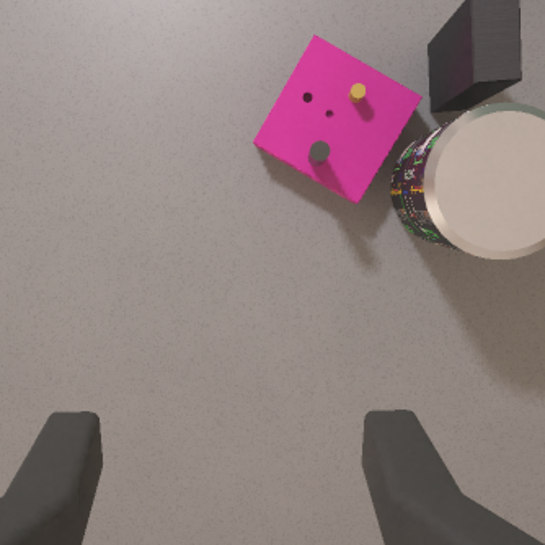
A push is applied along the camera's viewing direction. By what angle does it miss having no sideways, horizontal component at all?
6°
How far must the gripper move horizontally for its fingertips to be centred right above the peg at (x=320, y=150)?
6.8 cm
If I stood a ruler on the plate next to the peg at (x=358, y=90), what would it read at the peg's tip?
1.8 cm
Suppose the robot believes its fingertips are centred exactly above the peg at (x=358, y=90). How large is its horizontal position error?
10.5 cm
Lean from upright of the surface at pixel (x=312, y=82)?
90°
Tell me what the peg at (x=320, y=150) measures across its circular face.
0.9 cm
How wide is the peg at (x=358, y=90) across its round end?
0.8 cm
